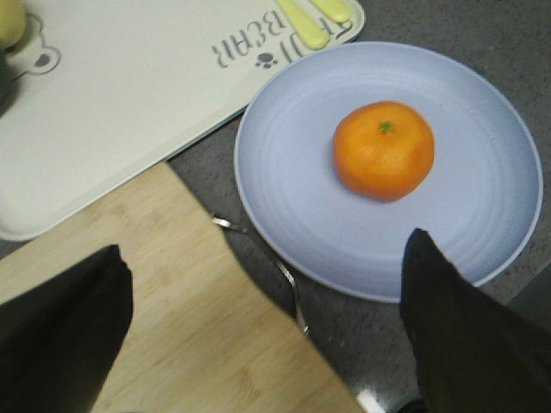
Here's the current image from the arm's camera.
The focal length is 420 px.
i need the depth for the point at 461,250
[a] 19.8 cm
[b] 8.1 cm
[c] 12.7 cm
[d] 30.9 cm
d
